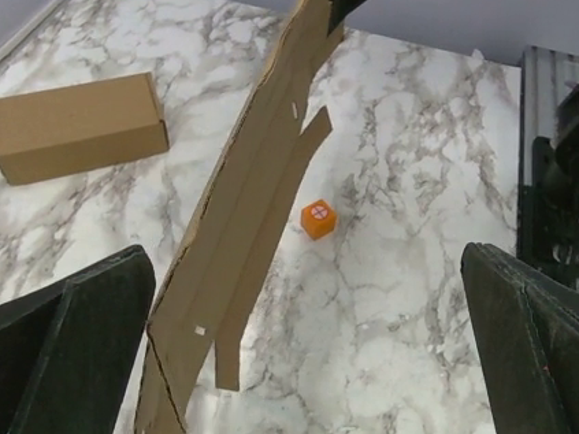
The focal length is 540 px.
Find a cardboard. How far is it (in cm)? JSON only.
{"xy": [80, 128], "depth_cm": 60.3}
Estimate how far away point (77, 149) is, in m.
0.601
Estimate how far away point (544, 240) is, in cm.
62.6
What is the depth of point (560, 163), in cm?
59.8
